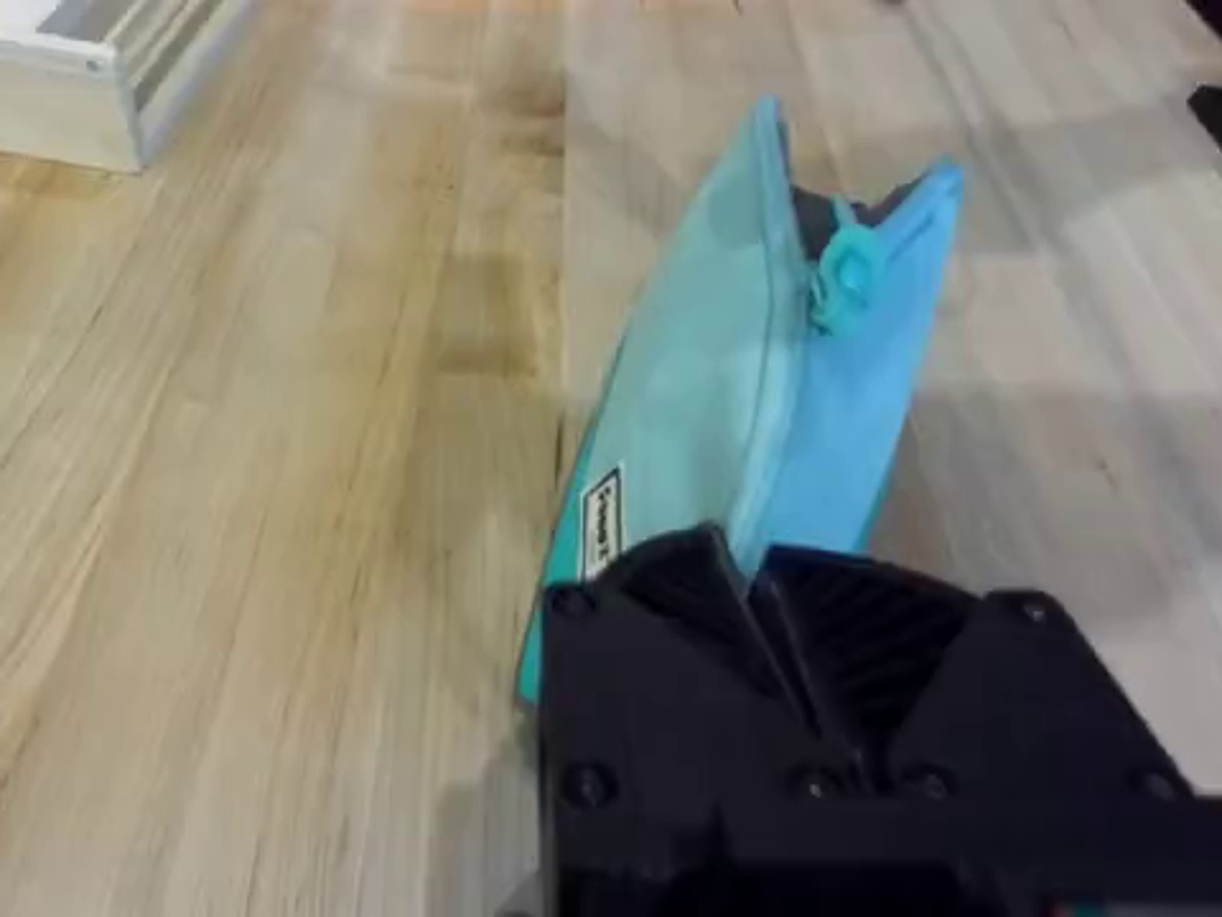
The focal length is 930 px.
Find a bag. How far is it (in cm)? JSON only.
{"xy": [724, 419], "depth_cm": 22.5}
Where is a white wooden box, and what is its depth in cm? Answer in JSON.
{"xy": [24, 62], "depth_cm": 36.0}
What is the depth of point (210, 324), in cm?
34.4
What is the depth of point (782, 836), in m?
0.092
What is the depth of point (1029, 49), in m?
0.580
